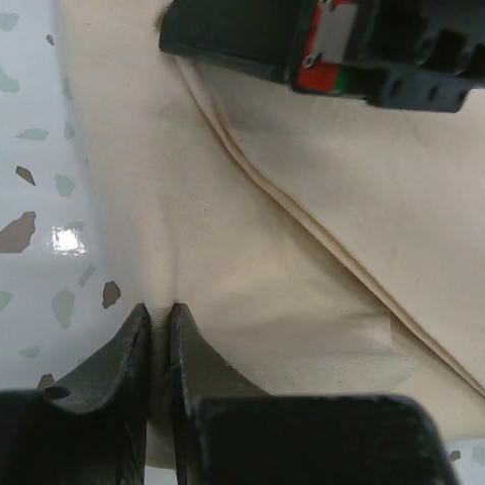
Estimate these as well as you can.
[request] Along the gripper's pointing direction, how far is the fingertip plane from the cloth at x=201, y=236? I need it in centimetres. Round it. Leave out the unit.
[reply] 3
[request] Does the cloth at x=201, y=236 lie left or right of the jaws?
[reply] right
